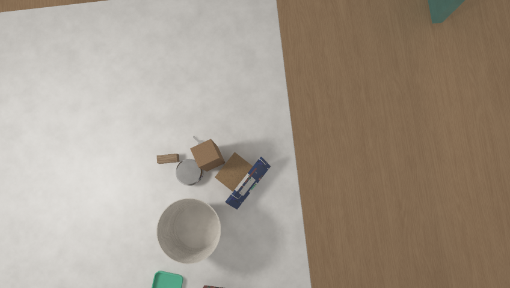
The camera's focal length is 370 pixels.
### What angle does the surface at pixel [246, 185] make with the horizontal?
Roughly 65°.

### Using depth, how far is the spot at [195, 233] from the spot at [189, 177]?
Roughly 17.8 centimeters.

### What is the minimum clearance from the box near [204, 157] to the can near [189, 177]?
Roughly 0.7 centimeters.

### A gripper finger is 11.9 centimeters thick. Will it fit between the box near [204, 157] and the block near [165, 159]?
No.

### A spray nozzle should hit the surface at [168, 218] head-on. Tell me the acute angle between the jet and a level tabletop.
Roughly 9°.

